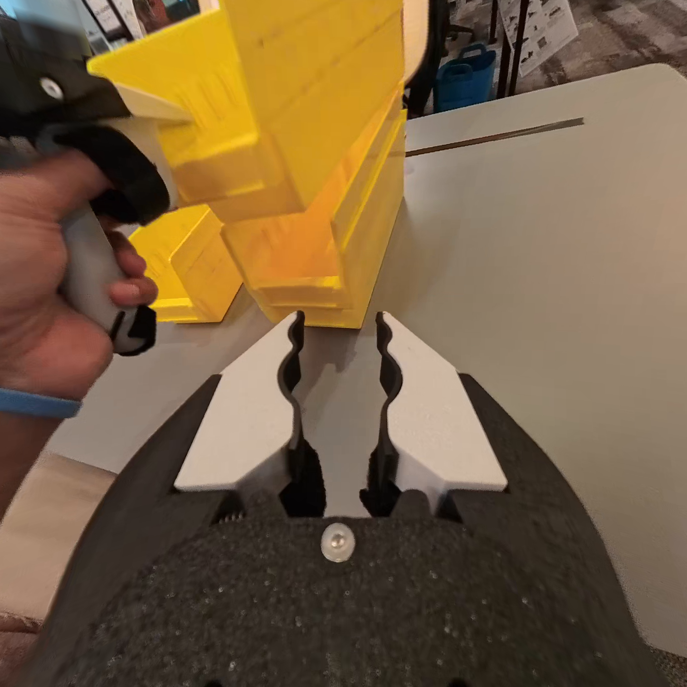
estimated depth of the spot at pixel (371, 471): 21.5 cm
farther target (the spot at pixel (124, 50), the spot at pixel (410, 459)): the spot at pixel (124, 50)
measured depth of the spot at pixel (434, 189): 42.4 cm
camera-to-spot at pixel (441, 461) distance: 6.7 cm
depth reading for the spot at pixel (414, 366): 9.6 cm
